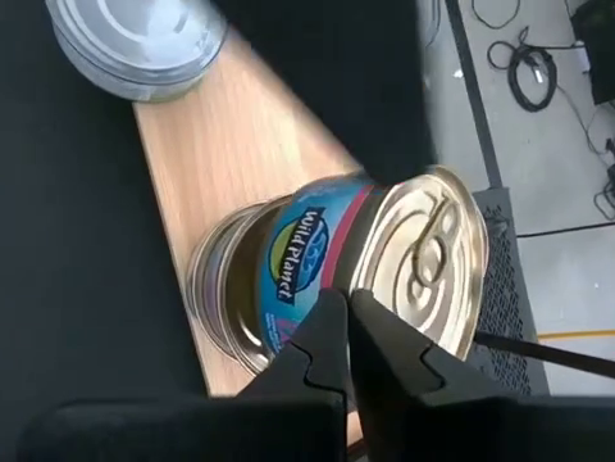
1. Someone sees this photo reflected in a mirror. Which half, right or left, should they look at to find the silver-topped tin located at x=139, y=46?
[A] left
[B] right
B
2. Pulling the silver-topped tin located at x=139, y=46 toward the side edge of the photo it's farthest from: left or right?
[A] right
[B] left
A
